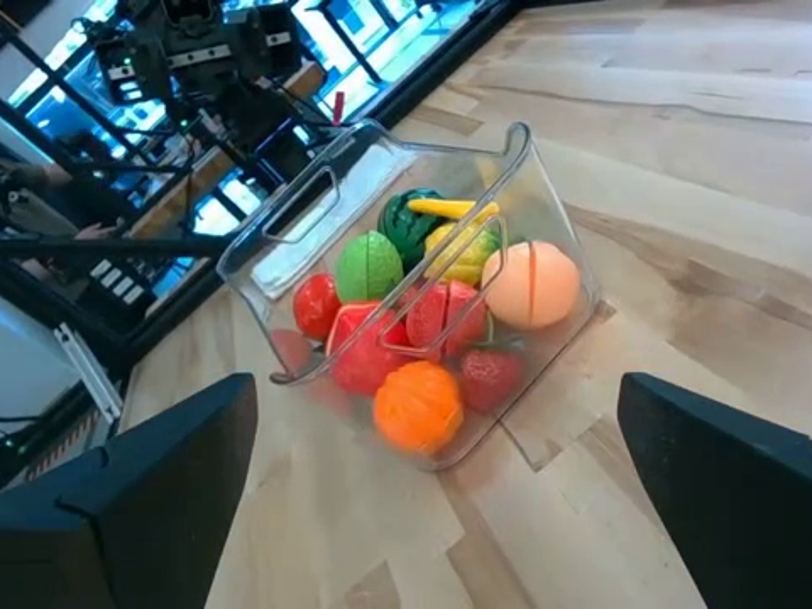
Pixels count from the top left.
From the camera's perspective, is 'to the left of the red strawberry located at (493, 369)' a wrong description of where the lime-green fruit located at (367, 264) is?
no

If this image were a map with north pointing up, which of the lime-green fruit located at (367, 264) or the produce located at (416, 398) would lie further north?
the lime-green fruit

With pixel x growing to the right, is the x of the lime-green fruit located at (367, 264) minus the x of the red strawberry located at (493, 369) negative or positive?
negative

